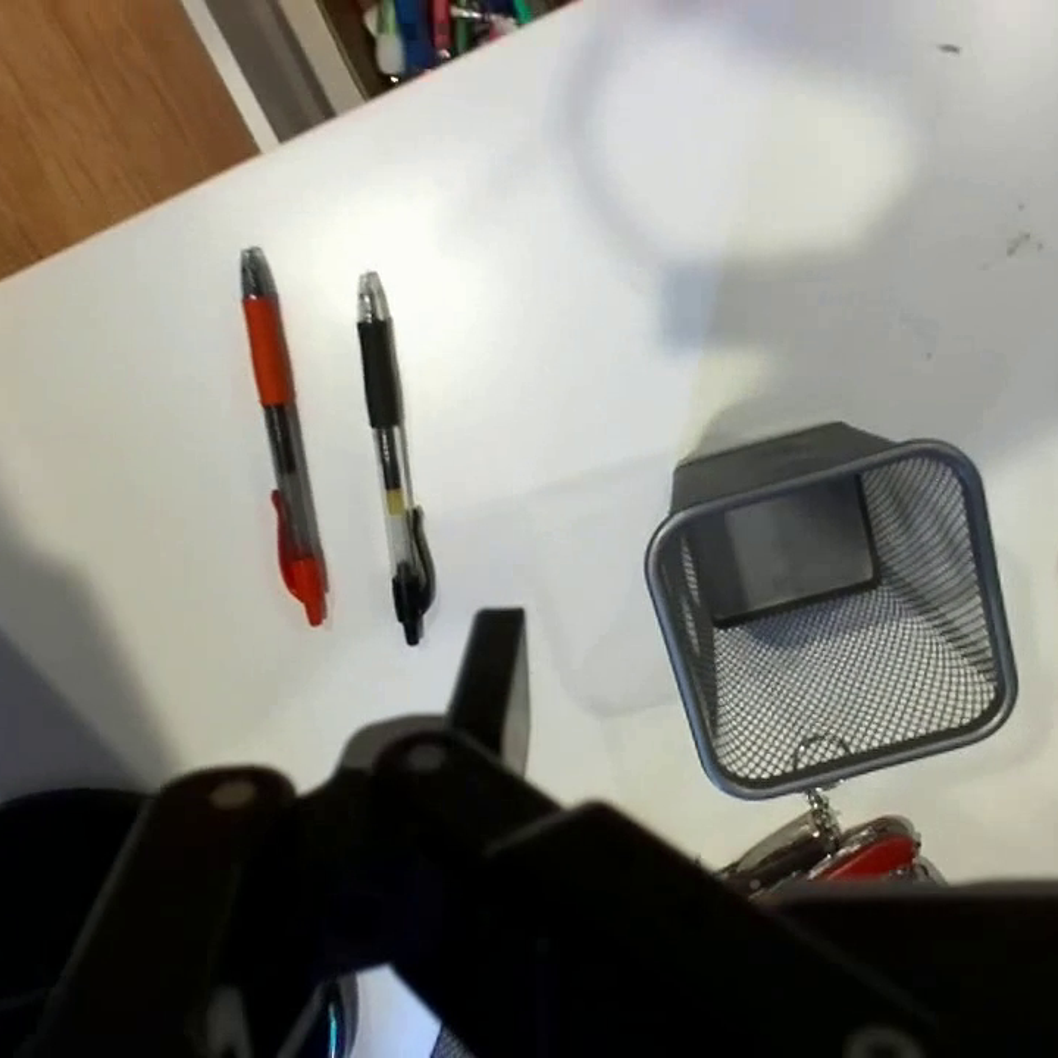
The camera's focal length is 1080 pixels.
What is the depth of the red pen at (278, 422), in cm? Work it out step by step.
True size ≈ 14.3 cm
Opposite edges: (249, 248), (312, 625)
Size in pixels = sqrt((312 - 249)^2 + (625 - 248)^2) = 382 px
Distance = focal length * true size / size in pixels = 1080 * 14.3 / 382 = 40.4 cm
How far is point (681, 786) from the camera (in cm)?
45.8
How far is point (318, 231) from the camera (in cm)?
38.3
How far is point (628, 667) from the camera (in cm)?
43.9
